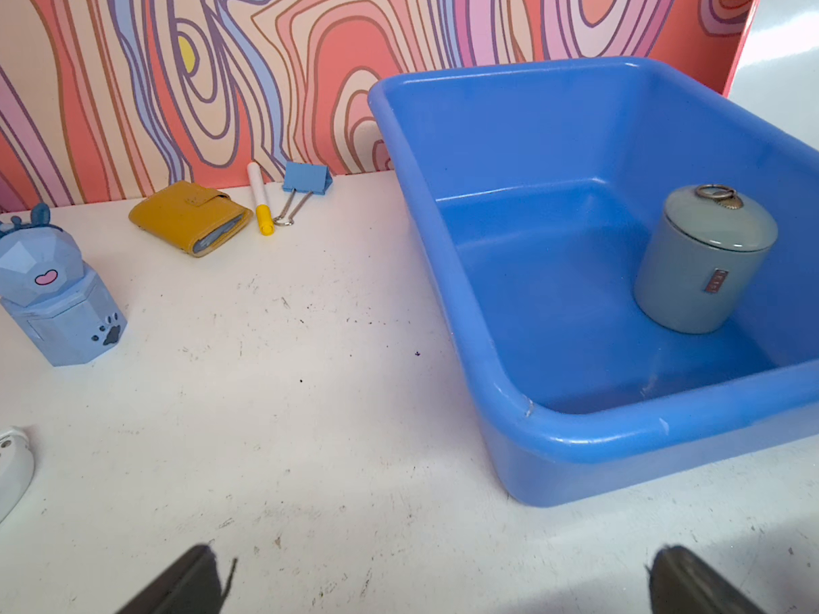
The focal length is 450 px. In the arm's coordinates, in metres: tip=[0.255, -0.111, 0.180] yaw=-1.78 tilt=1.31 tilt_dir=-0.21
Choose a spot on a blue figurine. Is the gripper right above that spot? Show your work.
Blue figurine: pixel (55, 298)
Going straight down, the gripper lands: below the picture
Error right in the picture ≈ -0.270 m
Error up in the picture ≈ 0.213 m
Picture right, in the arm's axes = (cos(yaw), sin(yaw)) = (cos(-1.78), sin(-1.78)) = (-0.208, -0.978)
Picture up, in the arm's axes = (-sin(yaw), cos(yaw)) = (0.978, -0.208)
Move = error right × picture right + error up × picture up = -0.270 × (-0.208, -0.978) + 0.213 × (0.978, -0.208) = (0.264, 0.220) m
Target = tip + move = (0.255, -0.111) + (0.264, 0.220) = (0.519, 0.109) m
Distance to move = √(0.264² + 0.220²) = 0.344 m
Lined up (within 0.02 m)? 0.344 ≥ 0.02, so no
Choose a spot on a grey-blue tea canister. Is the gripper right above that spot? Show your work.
Grey-blue tea canister: pixel (717, 233)
Going straight down, the gripper lands: below the picture
Error right in the picture ≈ 0.203 m
Error up in the picture ≈ 0.238 m
Picture right, in the arm's axes = (cos(yaw), sin(yaw)) = (cos(-1.78), sin(-1.78)) = (-0.208, -0.978)
Picture up, in the arm's axes = (-sin(yaw), cos(yaw)) = (0.978, -0.208)
Move = error right × picture right + error up × picture up = 0.203 × (-0.208, -0.978) + 0.238 × (0.978, -0.208) = (0.191, -0.248) m
Target = tip + move = (0.255, -0.111) + (0.191, -0.248) = (0.446, -0.359) m
Distance to move = √(0.191² + (-0.248)²) = 0.313 m
Lined up (within 0.02 m)? 0.313 ≥ 0.02, so no
